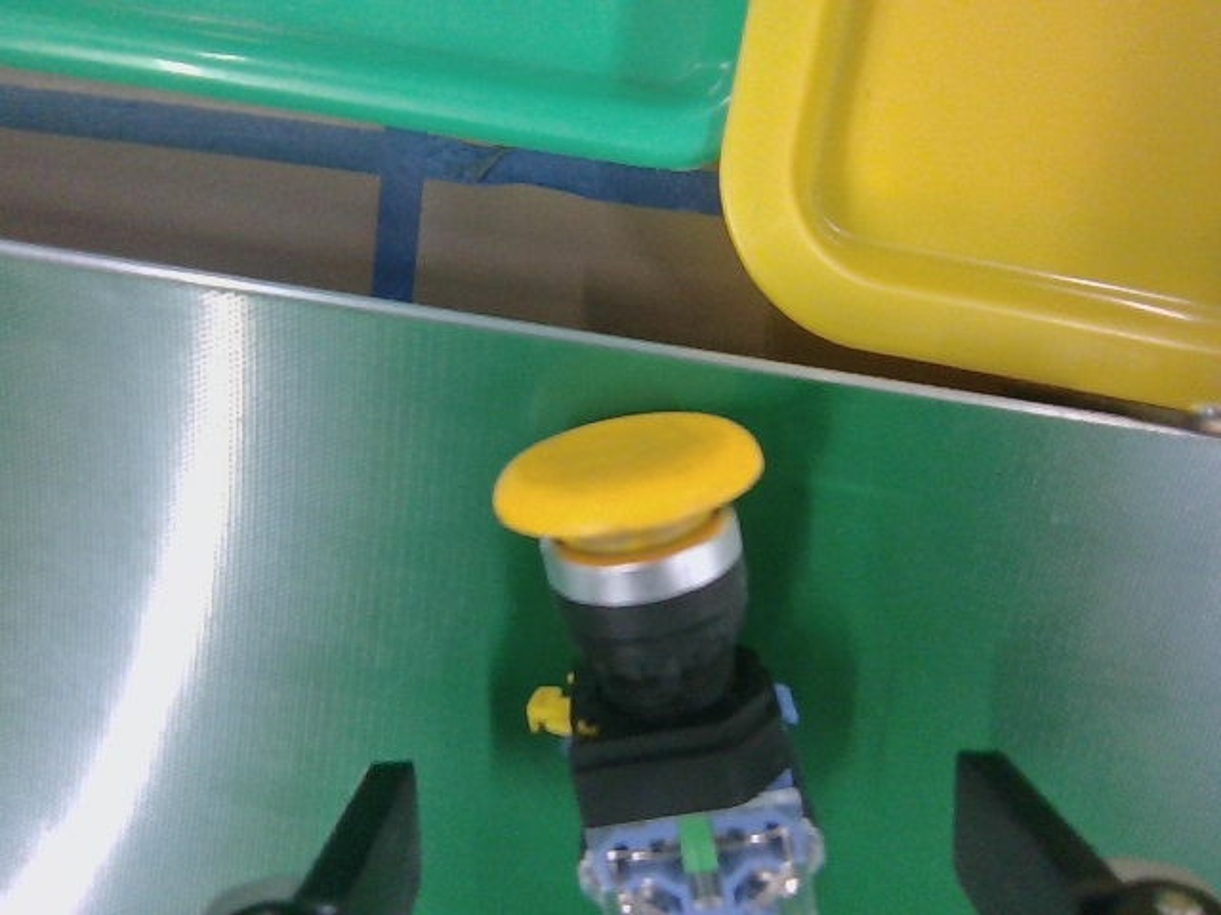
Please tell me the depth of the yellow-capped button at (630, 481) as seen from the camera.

About 13.0 centimetres from the camera.

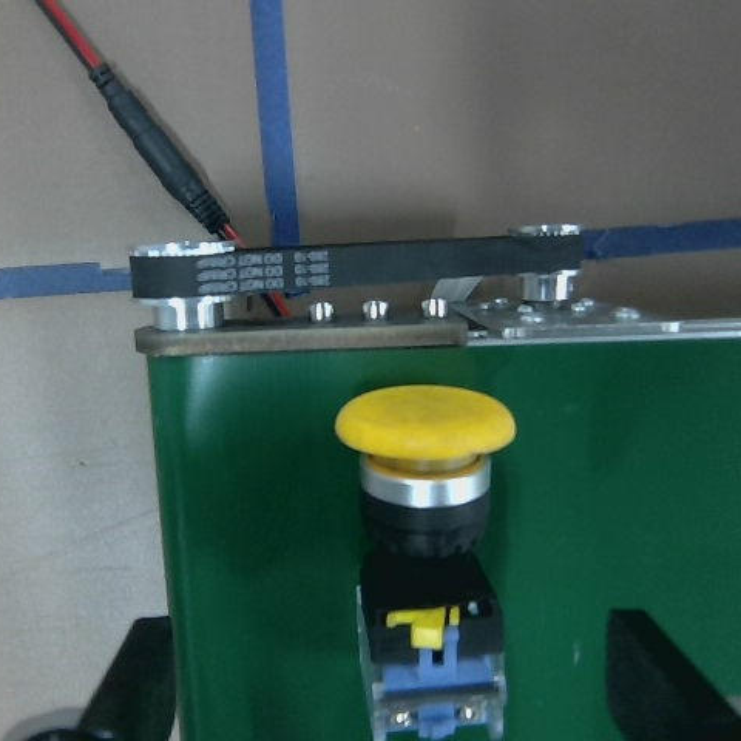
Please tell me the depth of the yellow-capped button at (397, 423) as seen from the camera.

About 16.3 centimetres from the camera.

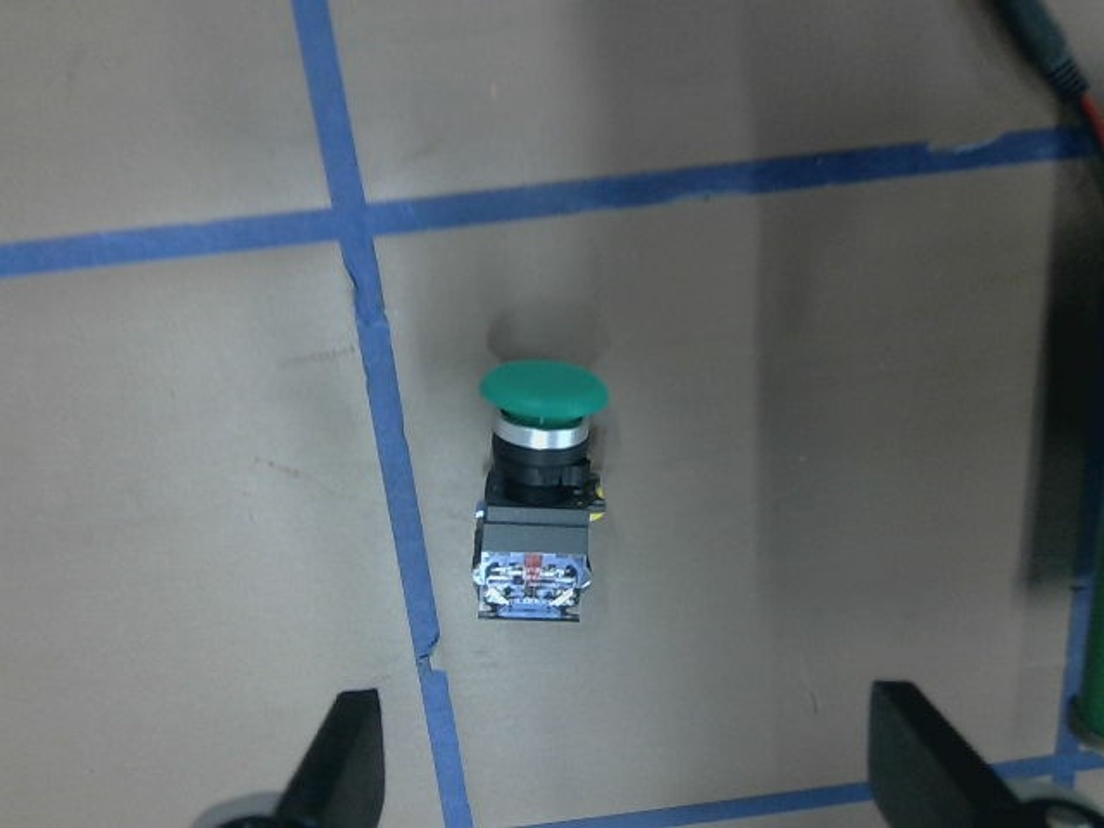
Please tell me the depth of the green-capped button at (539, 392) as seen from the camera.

About 23.1 centimetres from the camera.

